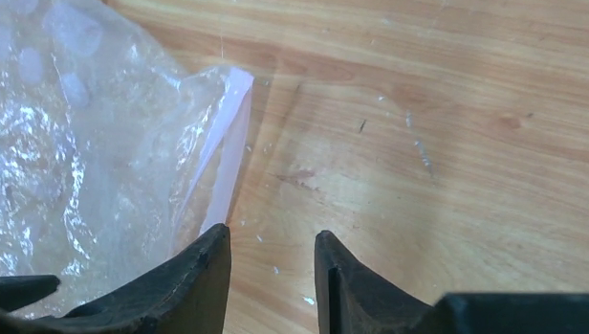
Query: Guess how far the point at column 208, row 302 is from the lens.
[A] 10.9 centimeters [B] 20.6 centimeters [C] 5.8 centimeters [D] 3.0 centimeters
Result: [A]
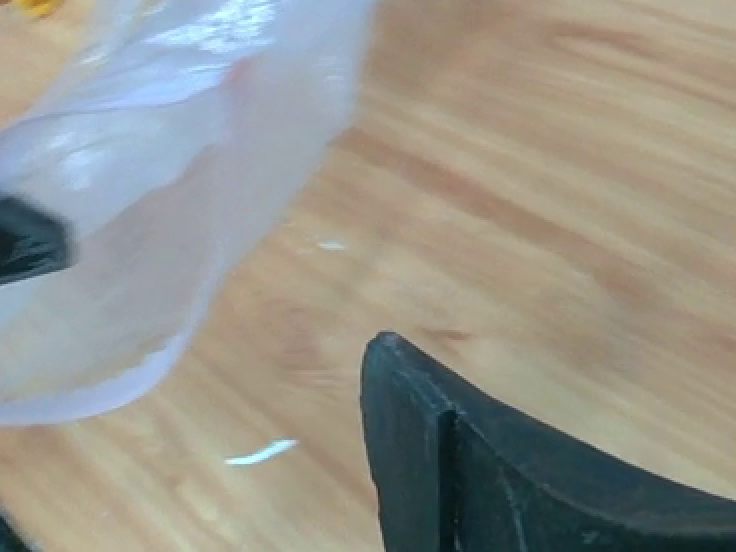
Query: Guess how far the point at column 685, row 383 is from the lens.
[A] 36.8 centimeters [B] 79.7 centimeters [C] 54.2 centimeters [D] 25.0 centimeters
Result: [A]
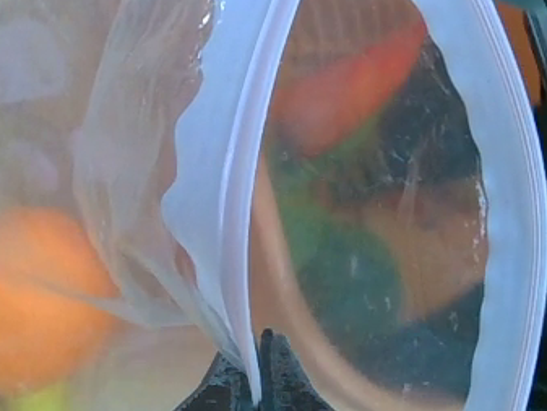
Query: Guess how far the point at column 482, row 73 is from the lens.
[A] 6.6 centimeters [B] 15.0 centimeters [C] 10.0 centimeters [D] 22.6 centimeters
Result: [B]
